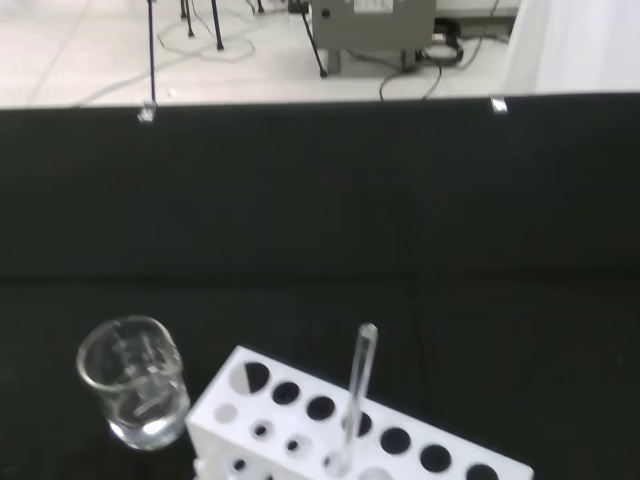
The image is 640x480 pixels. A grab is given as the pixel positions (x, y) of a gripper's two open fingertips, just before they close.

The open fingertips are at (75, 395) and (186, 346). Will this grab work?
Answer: Yes

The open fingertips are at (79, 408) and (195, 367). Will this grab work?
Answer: Yes

